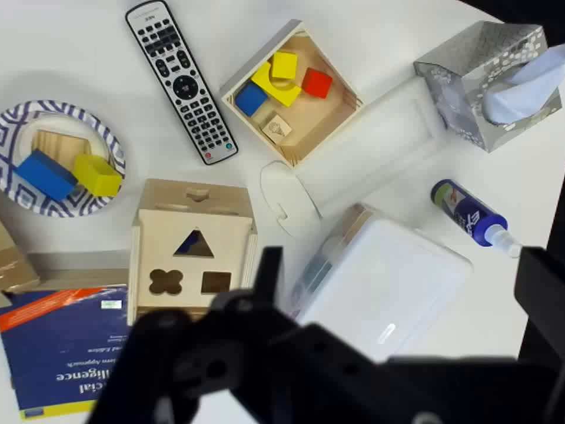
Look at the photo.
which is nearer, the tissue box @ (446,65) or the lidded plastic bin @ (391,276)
the tissue box

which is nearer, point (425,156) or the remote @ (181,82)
the remote @ (181,82)

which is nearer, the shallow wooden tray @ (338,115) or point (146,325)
point (146,325)

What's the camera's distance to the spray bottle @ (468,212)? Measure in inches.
23.8 in

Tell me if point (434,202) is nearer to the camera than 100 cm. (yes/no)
yes

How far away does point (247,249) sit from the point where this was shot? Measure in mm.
536 mm

